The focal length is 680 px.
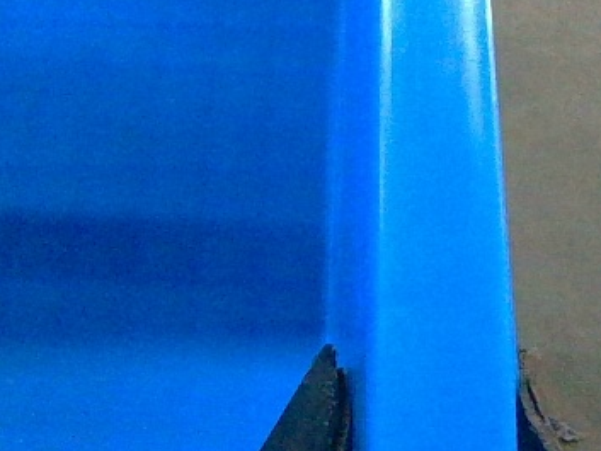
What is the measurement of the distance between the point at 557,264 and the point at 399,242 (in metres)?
0.40

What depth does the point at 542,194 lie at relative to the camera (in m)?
0.48

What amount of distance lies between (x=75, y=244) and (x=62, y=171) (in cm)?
2.9

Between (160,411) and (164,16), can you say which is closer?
(160,411)

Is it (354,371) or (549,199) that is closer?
(354,371)

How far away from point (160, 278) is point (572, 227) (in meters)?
0.33

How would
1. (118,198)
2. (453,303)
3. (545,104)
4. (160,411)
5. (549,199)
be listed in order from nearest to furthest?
(453,303) < (160,411) < (118,198) < (549,199) < (545,104)

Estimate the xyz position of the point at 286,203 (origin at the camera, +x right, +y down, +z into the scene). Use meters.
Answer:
(-0.005, -0.008, 0.250)

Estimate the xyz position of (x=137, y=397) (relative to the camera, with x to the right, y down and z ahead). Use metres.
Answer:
(-0.052, 0.055, 0.226)

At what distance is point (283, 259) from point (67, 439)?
0.293ft

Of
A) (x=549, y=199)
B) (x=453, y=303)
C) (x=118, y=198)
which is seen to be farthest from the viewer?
(x=549, y=199)

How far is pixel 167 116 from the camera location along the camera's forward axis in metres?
0.26

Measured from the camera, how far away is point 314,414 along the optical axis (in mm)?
81

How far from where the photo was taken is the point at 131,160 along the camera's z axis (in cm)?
25.5

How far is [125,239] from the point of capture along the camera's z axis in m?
0.24

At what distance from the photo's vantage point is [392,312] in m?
0.07

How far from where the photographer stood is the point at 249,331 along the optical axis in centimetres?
23.1

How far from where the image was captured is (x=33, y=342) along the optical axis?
0.769 ft

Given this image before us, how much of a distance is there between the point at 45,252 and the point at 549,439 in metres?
0.21

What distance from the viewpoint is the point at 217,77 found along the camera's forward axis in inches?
10.42

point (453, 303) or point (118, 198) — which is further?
point (118, 198)

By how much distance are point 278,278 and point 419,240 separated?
0.17 meters

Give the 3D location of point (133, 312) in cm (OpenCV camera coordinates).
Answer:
(-5.6, 2.9, 23.6)
